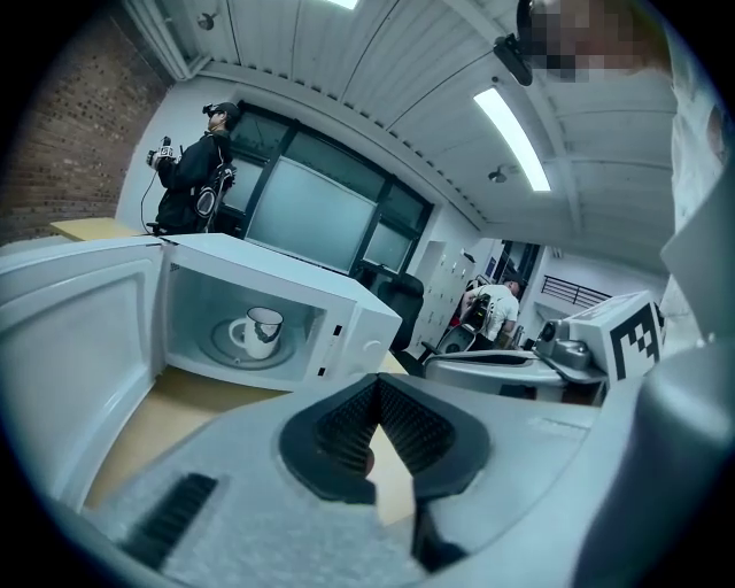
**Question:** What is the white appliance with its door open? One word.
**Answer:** Microwave

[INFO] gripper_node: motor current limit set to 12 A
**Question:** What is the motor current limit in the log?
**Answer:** The log gives a motor current limit of 12 A.

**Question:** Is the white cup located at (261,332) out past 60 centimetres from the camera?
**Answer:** nope

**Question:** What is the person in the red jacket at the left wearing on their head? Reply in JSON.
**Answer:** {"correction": "The person at the left is wearing dark clothing, not a red jacket", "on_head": "a dark cap with a device attached"}

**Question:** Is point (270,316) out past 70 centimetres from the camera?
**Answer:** nope

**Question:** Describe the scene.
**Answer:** A gripper with dark ridged jaws is in front of an open white microwave with a mug inside, on a light wooden surface. Behind it is a room with a brick wall, large windows and strip lights on the ceiling. A person in dark clothing and headgear stands at the left, another in a white top is further back, and part of someone else shows at the upper right.

